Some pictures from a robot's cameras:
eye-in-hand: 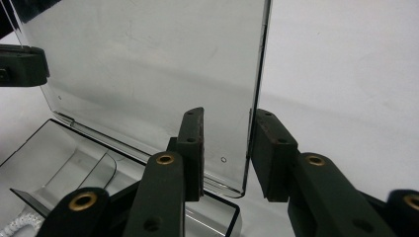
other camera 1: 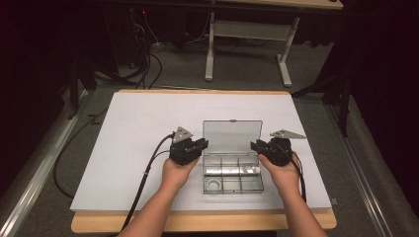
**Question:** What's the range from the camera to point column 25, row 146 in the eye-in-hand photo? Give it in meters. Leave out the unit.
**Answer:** 0.188

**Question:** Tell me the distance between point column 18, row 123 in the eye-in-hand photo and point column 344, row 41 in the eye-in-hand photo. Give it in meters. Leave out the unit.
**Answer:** 0.402

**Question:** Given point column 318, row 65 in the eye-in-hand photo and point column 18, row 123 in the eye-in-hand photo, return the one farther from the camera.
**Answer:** point column 18, row 123 in the eye-in-hand photo

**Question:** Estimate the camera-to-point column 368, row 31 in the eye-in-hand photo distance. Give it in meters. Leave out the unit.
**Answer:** 0.246

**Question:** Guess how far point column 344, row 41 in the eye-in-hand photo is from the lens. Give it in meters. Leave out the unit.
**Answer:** 0.243

